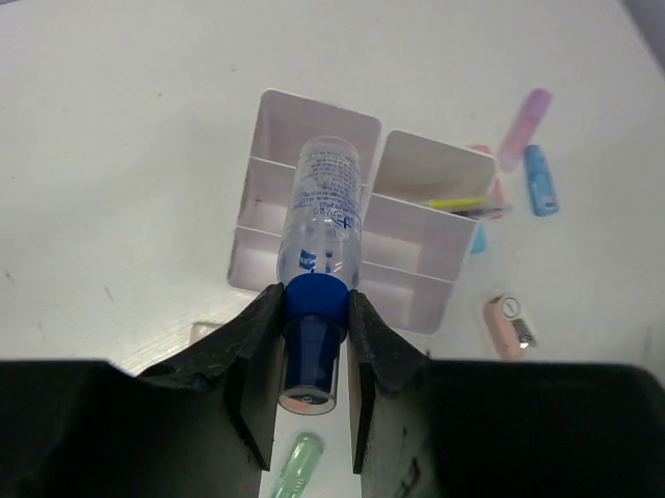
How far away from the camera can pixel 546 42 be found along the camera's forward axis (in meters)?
0.516

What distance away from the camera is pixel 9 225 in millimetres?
374

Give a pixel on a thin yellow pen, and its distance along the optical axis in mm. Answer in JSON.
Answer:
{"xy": [456, 202], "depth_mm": 338}

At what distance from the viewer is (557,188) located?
483 millimetres

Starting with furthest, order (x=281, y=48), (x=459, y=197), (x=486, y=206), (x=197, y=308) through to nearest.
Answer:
1. (x=281, y=48)
2. (x=197, y=308)
3. (x=459, y=197)
4. (x=486, y=206)

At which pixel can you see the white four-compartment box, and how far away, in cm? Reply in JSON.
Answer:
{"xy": [416, 259], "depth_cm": 42.8}

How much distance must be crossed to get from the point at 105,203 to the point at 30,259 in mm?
82

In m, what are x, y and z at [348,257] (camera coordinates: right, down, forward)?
(0.006, 0.002, 0.146)

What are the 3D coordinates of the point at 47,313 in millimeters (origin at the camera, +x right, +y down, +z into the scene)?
(-261, 56, 368)

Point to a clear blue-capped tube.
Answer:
(330,202)

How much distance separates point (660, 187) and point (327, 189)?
0.541 metres

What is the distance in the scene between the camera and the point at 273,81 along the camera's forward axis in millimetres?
442

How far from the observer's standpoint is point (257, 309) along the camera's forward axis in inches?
4.61

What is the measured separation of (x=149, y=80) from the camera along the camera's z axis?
0.419 meters

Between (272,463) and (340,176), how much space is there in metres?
0.314

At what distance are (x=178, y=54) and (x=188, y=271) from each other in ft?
0.761

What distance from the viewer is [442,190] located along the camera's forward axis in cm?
38.7

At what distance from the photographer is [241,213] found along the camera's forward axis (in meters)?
0.329

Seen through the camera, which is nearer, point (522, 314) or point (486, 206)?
point (486, 206)
